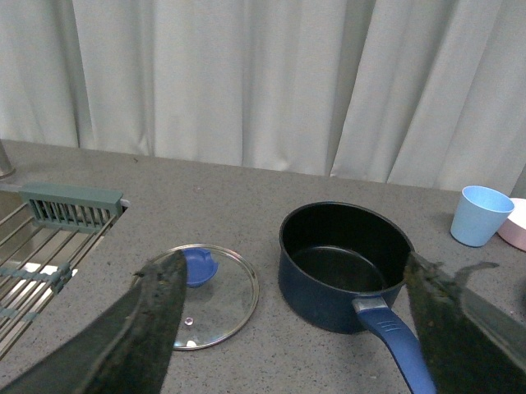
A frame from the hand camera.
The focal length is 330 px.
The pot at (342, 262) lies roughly 40.8cm from the fingertips.
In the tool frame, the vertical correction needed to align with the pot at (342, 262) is 25.5cm down.
